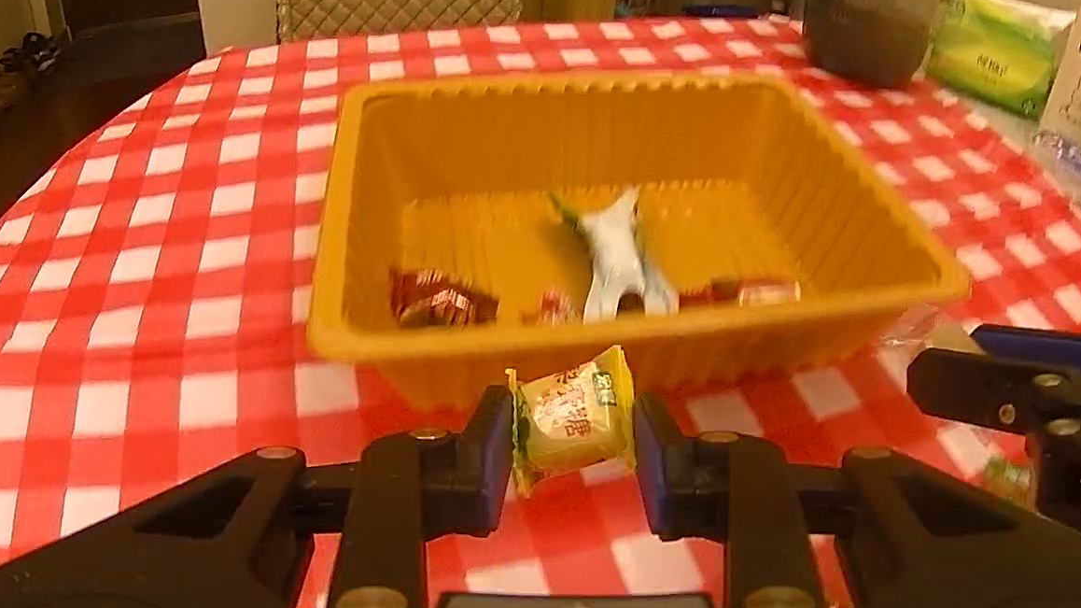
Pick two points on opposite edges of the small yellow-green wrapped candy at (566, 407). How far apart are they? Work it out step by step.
Real size: about 2.2 cm
Endpoints: (557, 373), (584, 468)
Apparent size = sqrt((584 - 557)^2 + (468 - 373)^2) = 99 px
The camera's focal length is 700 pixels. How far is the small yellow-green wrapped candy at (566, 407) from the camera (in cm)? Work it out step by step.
Depth = focal length * real size / apparent size = 700 * 2.2 / 99 = 15.6 cm
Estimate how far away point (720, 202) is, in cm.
42.8
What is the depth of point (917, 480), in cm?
8.3
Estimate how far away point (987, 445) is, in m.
0.285
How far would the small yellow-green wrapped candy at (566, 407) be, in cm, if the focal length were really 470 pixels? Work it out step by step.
Depth = focal length * real size / apparent size = 470 * 2.2 / 99 = 10.4 cm
